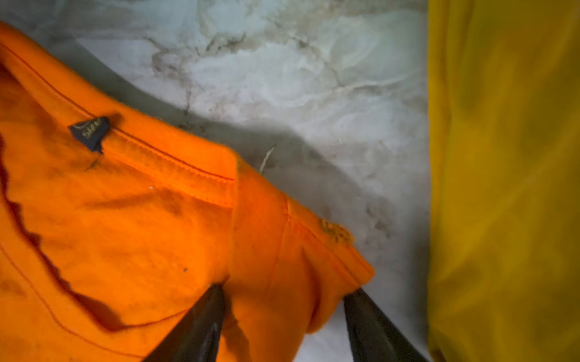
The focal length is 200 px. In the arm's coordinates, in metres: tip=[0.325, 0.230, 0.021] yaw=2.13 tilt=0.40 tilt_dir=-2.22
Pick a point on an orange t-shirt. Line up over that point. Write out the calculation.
Orange t-shirt: pixel (140, 224)
Spot straight below the gripper: (289, 287)
Offset right in the image ≈ -0.063 m
Offset up in the image ≈ 0.033 m
Image right, in the arm's axes = (cos(yaw), sin(yaw)) = (cos(2.13), sin(2.13)) = (-0.531, 0.848)
Image up, in the arm's axes = (-sin(yaw), cos(yaw)) = (-0.848, -0.531)
Move = offset right × image right + offset up × image up = -0.063 × (-0.531, 0.848) + 0.033 × (-0.848, -0.531) = (0.005, -0.071) m
New position = tip + move = (0.325, 0.230) + (0.005, -0.071) = (0.330, 0.159) m
Length of the move = √(0.005² + (-0.071)²) = 0.071 m
Lined up to begin with (within 0.02 m)? 0.071 ≥ 0.02, so no
